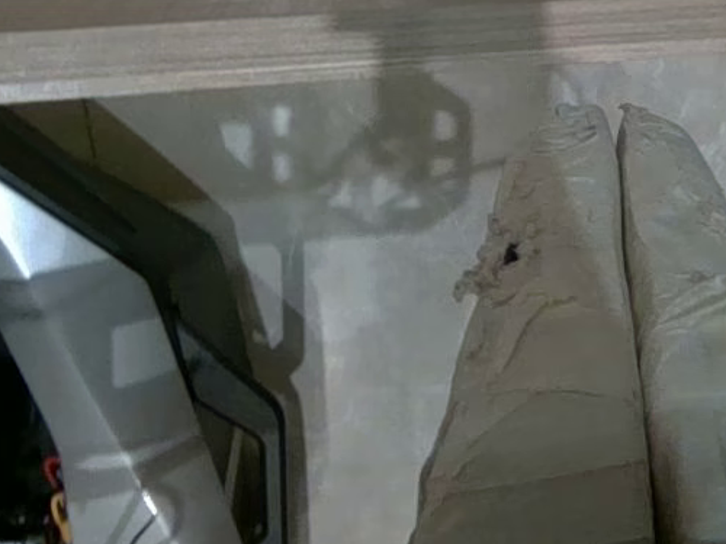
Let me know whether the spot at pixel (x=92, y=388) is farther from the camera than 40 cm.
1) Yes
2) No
1) Yes
